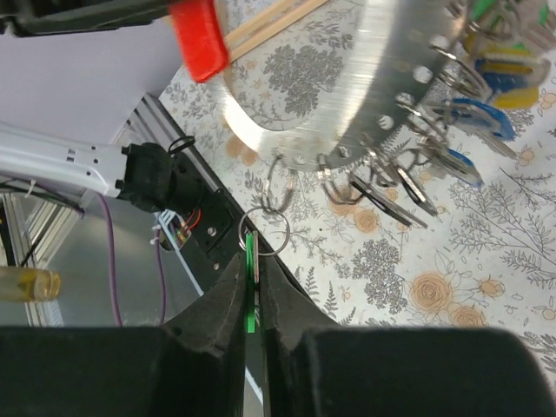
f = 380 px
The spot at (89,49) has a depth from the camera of 66.9cm.
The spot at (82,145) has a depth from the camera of 46.5cm.
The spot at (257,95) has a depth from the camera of 60.2cm.
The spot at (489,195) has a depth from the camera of 38.9cm.
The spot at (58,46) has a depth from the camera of 63.6cm.
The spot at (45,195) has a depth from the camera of 77.1cm.
